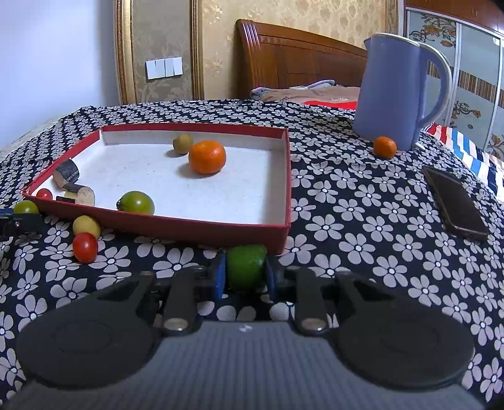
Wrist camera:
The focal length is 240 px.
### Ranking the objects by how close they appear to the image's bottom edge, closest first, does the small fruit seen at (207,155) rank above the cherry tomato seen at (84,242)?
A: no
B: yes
A

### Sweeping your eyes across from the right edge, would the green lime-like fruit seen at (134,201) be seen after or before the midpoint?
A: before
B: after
B

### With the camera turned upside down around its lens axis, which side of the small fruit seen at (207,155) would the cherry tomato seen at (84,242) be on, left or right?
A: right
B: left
A

